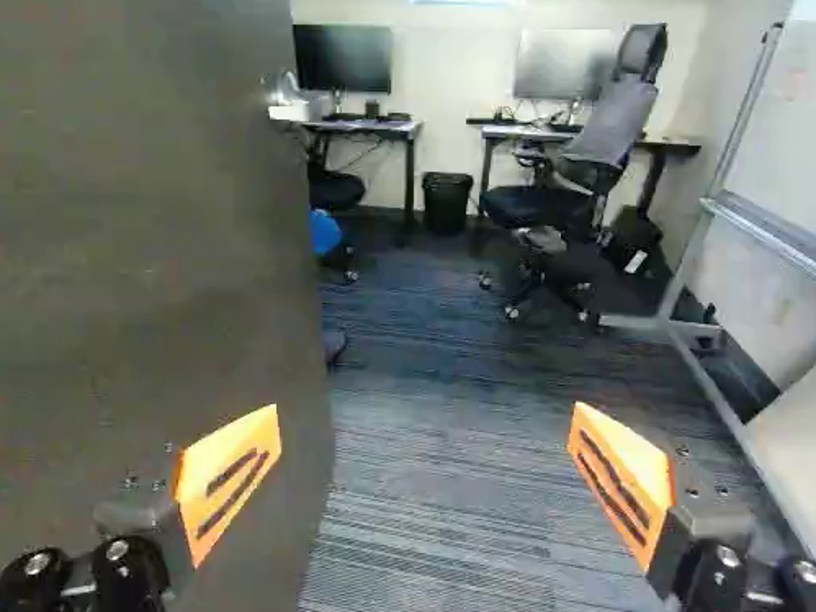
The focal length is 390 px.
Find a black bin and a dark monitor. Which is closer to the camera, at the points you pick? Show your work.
Black bin: at (445, 190), depth ~ 284.3 cm
Dark monitor: at (337, 56), depth ~ 254.8 cm
Compare the depths: 254.8 < 284.3
Closer to the camera: dark monitor
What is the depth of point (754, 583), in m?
0.099
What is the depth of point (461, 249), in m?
2.736
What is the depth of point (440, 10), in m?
2.497
